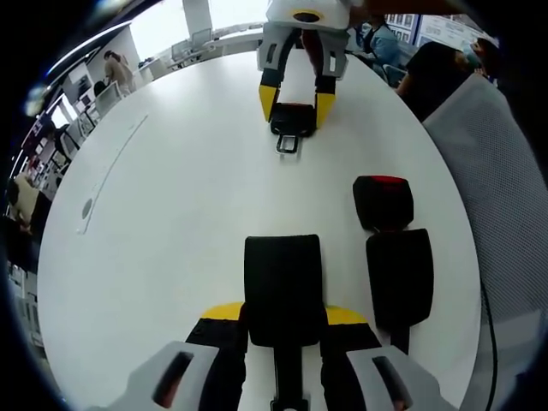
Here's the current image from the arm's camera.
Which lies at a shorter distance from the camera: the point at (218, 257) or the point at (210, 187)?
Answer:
the point at (218, 257)
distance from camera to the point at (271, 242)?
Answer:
0.115 metres
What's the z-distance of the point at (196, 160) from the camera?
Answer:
0.194 metres
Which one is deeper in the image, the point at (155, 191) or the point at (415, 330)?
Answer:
the point at (155, 191)
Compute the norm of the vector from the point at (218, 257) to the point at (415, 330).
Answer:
0.198 metres
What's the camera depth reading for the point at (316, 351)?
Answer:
0.114 metres
